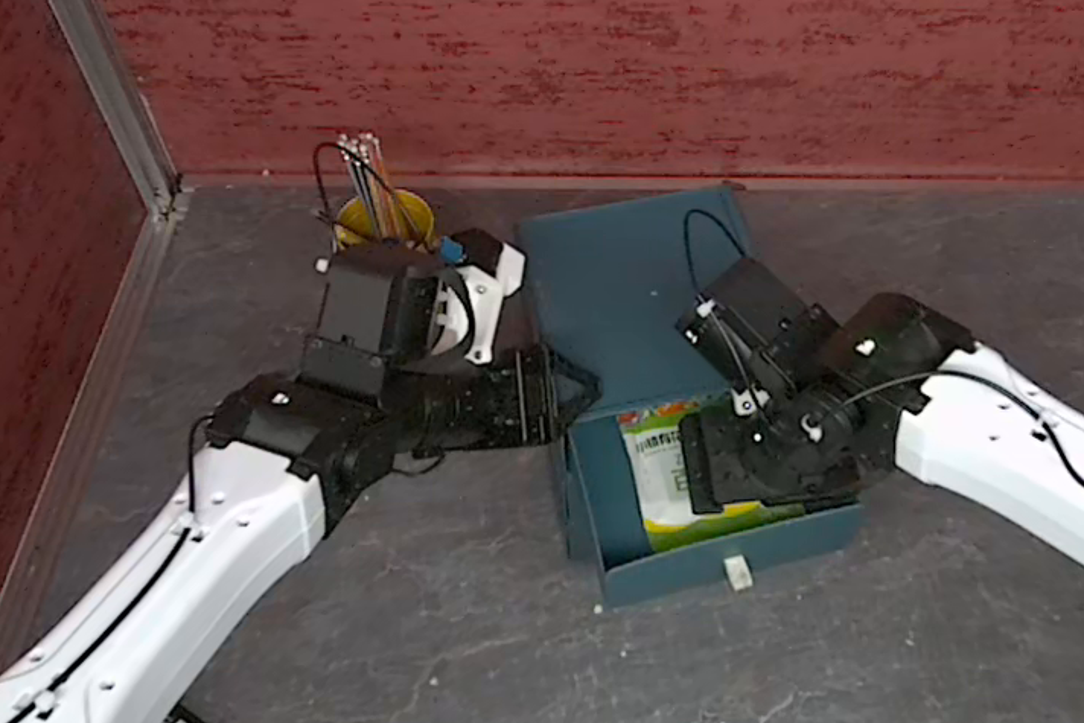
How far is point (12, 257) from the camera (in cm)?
98.6
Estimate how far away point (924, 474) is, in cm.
55.3
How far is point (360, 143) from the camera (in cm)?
102.3
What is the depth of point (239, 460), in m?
0.552
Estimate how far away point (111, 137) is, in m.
1.180
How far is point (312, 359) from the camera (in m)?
0.629
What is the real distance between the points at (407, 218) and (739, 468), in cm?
50.8
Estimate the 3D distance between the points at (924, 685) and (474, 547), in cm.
39.3
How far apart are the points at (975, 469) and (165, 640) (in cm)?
37.7
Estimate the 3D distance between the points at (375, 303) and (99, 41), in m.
0.668
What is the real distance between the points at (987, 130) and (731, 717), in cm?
69.5
